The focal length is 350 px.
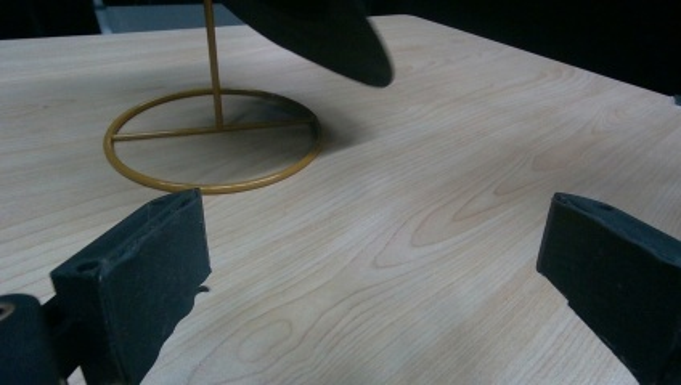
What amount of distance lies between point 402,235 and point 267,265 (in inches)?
3.09

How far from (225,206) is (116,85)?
0.217m

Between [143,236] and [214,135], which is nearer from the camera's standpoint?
[143,236]

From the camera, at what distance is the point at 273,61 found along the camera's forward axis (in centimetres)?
42.4

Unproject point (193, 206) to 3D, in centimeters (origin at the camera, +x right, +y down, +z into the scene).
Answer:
(-3.5, 0.3, 8.2)

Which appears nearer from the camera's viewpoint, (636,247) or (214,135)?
(636,247)

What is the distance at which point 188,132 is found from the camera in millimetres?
269

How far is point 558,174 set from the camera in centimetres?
27.6

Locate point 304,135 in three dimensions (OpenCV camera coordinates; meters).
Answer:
(-0.030, -0.047, 0.286)

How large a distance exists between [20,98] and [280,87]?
21.9cm

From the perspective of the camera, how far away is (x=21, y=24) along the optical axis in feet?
4.063

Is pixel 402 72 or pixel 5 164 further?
pixel 402 72

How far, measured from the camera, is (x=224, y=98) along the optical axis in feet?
1.074

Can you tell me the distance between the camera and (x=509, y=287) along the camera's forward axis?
178mm

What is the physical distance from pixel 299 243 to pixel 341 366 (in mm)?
70

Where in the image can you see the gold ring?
(212,140)

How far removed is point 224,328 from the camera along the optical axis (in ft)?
0.481

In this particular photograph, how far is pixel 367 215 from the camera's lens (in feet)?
0.700
